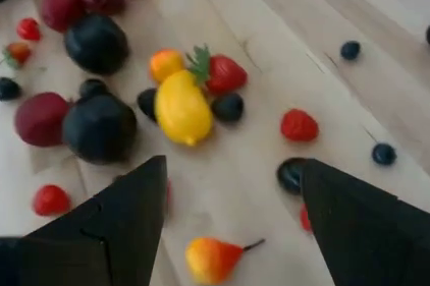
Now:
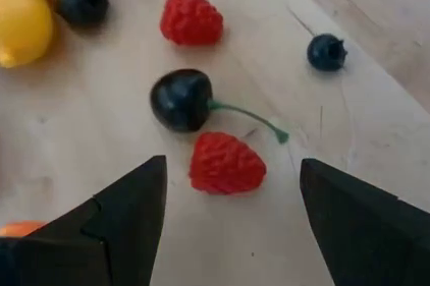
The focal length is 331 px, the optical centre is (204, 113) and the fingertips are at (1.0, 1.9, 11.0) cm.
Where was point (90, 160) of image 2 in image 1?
[233, 206]
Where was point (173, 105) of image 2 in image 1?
[292, 179]
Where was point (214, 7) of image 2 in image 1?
[314, 120]
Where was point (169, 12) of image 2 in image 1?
[288, 122]
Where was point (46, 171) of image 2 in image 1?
[206, 209]
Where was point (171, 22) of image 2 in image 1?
[290, 129]
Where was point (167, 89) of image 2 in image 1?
[288, 169]
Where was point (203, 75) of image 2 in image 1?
[309, 163]
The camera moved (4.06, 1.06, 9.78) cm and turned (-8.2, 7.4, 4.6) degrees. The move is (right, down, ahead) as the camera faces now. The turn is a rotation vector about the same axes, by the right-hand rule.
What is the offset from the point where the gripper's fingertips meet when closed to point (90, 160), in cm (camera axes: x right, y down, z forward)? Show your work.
In image 1: (233, 206)
Lens distortion: small
With the camera's turn undone = (233, 206) rotated by (8.2, -7.4, -4.6) degrees = (195, 155)
Disparity in x = 195 − 90 = 105 px
Pixels from centre = 195 − 204 = -9 px
Depth = (focal length × move right − pixels from centre × move ahead) ÷ disparity = (331 × 4.06 − (-9) × 9.78) ÷ 105 = (1343.86 − (-88.02)) ÷ 105 = 1431.88 ÷ 105 = 13.6 cm
Right of the camera = (x − centre x) × depth ÷ focal length = (90 − 204) × 13.6 ÷ 331 = -4.7 cm
Down from the camera = (y − centre y) × depth ÷ focal length = (160 − 113) × 13.6 ÷ 331 = 1.9 cm
From the fingertips = (right, down, depth) − fingertips = (-4.7, 1.9, 13.6) − (1.0, 1.9, 11.0) = (-5.7, 0.0, 2.6) cm
Would closing now pinch that exact spot? no
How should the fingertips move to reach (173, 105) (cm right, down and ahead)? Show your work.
In image 1: (292, 179)
Lens distortion: small
With the camera's turn undone = (292, 179) rotated by (8.2, -7.4, -4.6) degrees = (249, 124)
Disparity in x = 249 − 173 = 76 px
Pixels from centre = 249 − 204 = 45 px
Depth = (focal length × move right − pixels from centre × move ahead) ÷ disparity = (331 × 4.06 − 45 × 9.78) ÷ 76 = (1343.86 − 440.1) ÷ 76 = 903.76 ÷ 76 = 11.9 cm
Right of the camera = (x − centre x) × depth ÷ focal length = (173 − 204) × 11.9 ÷ 331 = -1.1 cm
Down from the camera = (y − centre y) × depth ÷ focal length = (105 − 113) × 11.9 ÷ 331 = -0.3 cm
From the fingertips = (right, down, depth) − fingertips = (-1.1, -0.3, 11.9) − (1.0, 1.9, 11.0) = (-2.1, -2.2, 0.9) cm
Would closing now pinch that exact spot? no
